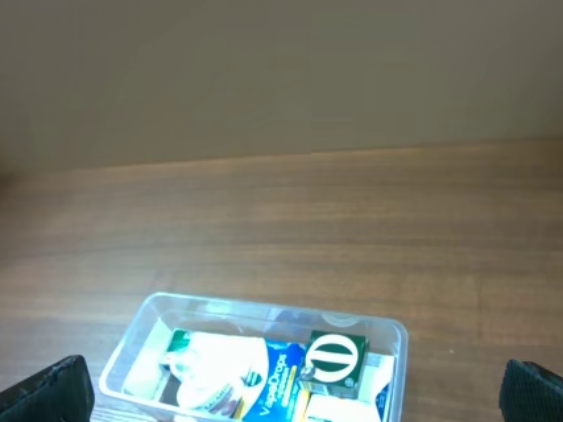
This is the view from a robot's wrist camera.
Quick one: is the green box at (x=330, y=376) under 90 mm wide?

yep

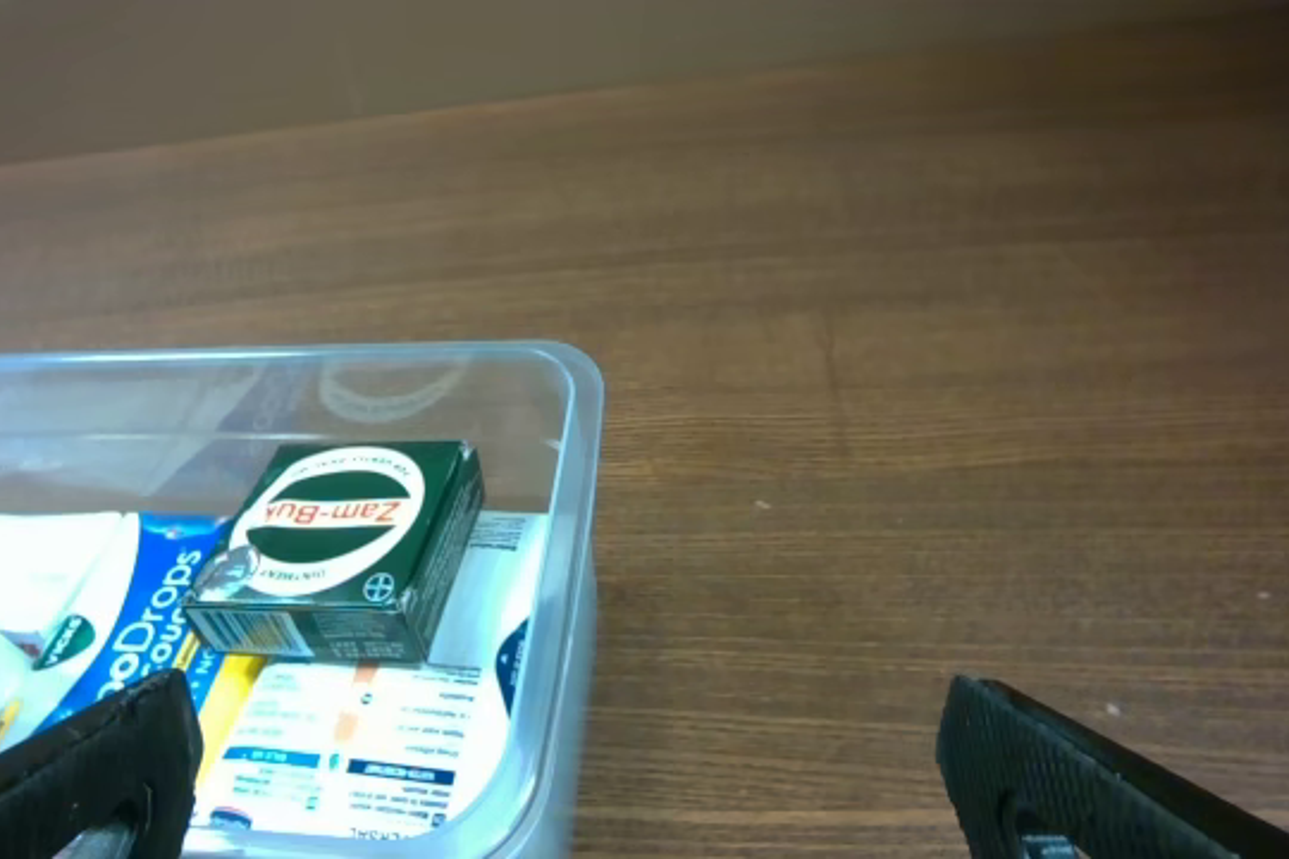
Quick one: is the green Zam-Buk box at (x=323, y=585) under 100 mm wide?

yep

